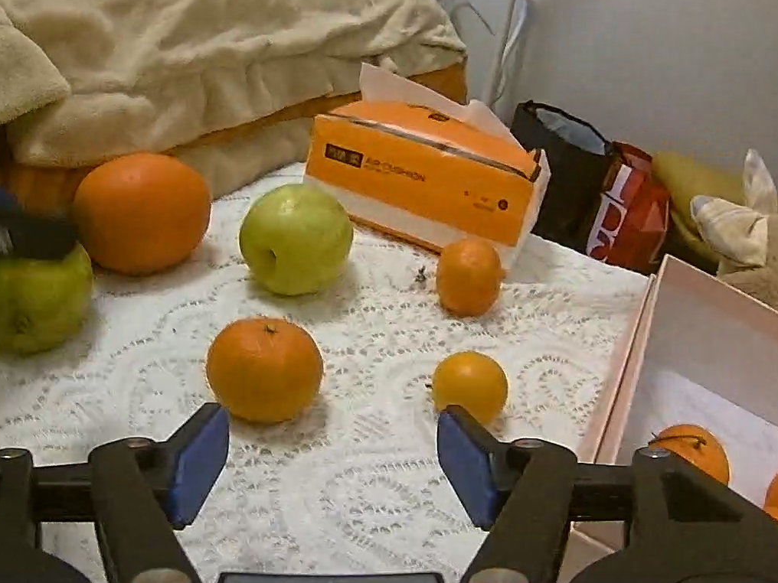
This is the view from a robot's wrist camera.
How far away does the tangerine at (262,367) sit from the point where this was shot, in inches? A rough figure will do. The depth is 9in.
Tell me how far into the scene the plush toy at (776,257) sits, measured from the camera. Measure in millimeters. About 271mm from the camera.
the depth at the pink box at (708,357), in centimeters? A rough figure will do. It's about 28cm away.
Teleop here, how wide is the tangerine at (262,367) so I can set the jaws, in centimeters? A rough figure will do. Around 5cm, I'd say.
